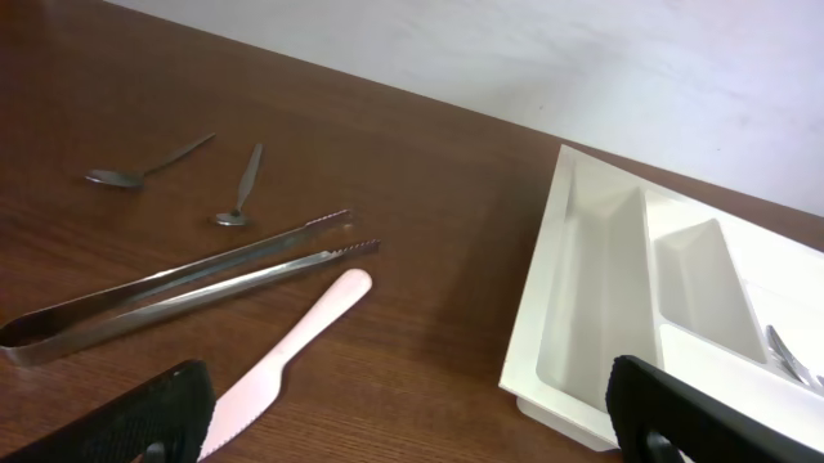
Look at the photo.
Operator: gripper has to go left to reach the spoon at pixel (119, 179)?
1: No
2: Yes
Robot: 2
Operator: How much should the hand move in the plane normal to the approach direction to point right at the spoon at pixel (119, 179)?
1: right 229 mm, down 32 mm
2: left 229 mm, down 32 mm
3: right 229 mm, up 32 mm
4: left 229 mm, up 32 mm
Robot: 2
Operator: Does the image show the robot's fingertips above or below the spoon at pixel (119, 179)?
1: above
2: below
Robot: 2
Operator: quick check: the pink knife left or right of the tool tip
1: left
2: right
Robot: 1
